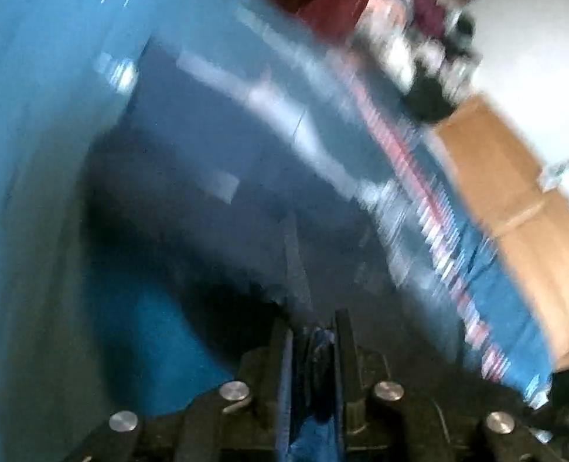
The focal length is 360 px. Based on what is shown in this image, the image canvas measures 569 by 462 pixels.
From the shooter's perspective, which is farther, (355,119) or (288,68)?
(355,119)

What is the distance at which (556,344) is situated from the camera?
0.995 m

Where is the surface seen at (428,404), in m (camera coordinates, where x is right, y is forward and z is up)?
(0.034, 0.074, -0.041)

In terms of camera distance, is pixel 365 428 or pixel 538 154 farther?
pixel 538 154

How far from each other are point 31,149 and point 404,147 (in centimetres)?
119.1

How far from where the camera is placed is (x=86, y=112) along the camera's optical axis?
0.863ft

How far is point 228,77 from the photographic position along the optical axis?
515mm

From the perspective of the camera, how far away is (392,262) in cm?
62.3

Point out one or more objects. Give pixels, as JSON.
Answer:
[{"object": "large navy garment", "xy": [222, 190]}]

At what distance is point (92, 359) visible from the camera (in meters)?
0.180

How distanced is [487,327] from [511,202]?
0.764 m

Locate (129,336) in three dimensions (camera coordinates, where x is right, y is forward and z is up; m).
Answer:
(-0.099, 0.206, -0.066)

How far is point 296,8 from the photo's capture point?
54.09 inches

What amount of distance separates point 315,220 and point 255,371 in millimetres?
388

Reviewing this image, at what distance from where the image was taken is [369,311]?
18.42 inches

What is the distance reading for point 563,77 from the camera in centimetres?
133.3

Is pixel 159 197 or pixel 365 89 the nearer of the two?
pixel 159 197

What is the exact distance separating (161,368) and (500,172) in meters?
1.631
